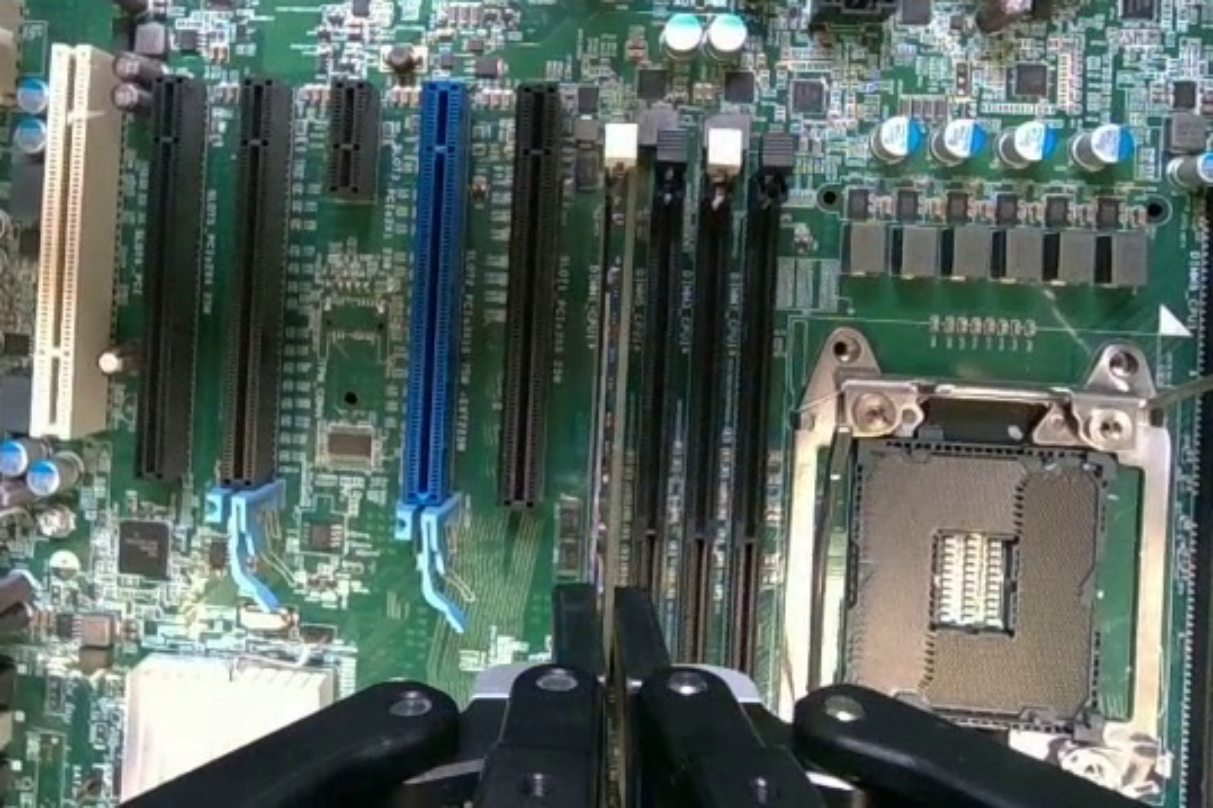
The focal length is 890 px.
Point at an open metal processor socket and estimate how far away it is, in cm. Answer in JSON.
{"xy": [962, 550], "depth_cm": 18.5}
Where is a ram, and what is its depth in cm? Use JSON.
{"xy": [606, 406], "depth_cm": 19.3}
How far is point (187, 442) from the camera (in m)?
0.200
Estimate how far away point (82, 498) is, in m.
0.205
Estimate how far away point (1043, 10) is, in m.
0.186
